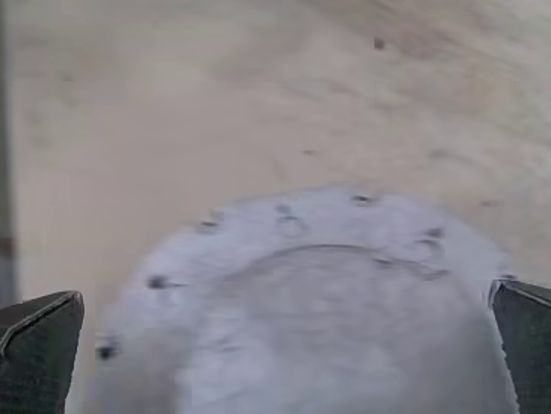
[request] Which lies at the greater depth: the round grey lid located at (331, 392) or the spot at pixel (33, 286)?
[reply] spot at pixel (33, 286)
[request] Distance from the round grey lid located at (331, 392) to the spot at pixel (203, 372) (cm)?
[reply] 2.2
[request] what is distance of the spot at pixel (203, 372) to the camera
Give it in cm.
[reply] 9.9
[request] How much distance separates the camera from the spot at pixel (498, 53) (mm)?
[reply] 192
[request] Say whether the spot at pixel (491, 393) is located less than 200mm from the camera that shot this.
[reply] Yes.
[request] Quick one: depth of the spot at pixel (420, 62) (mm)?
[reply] 191
